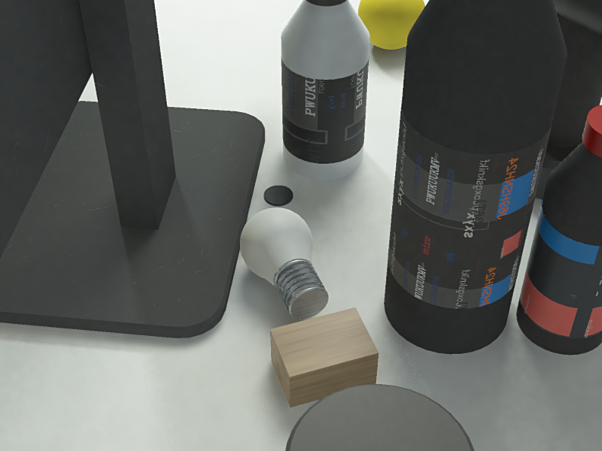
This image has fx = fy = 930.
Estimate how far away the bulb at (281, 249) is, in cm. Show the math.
Actual size ≈ 7.2 cm
Endpoints: (252, 216), (328, 301)
Apparent size = √((328 - 252)² + (301 - 216)²) = 114 px
Depth = focal length · actual size / apparent size = 930 · 7.2 / 114 = 58.7 cm
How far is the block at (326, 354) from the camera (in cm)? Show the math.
Actual size ≈ 5.7 cm
Endpoints: (275, 369), (372, 342)
Apparent size = √((372 - 275)² + (369 - 342)²) = 101 px
Depth = focal length · actual size / apparent size = 930 · 5.7 / 101 = 52.5 cm
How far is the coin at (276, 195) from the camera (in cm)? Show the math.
Actual size ≈ 2.0 cm
Endpoints: (263, 195), (293, 195)
Apparent size = 293 - 263 = 30 px
Depth = focal length · actual size / apparent size = 930 · 2.0 / 30 = 62.0 cm
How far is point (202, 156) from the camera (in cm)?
66.3
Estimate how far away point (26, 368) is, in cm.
53.7
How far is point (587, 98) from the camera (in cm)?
60.4
